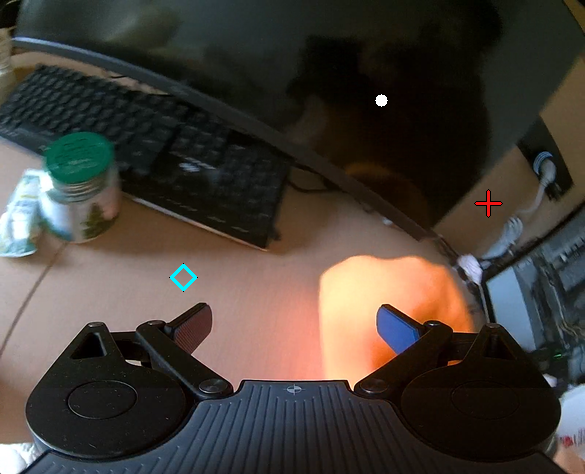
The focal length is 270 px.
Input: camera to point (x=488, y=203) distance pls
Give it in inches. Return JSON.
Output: {"value_in": 19.1}
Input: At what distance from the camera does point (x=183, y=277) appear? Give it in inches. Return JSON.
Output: {"value_in": 9.5}
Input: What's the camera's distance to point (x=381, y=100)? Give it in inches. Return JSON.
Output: {"value_in": 9.2}
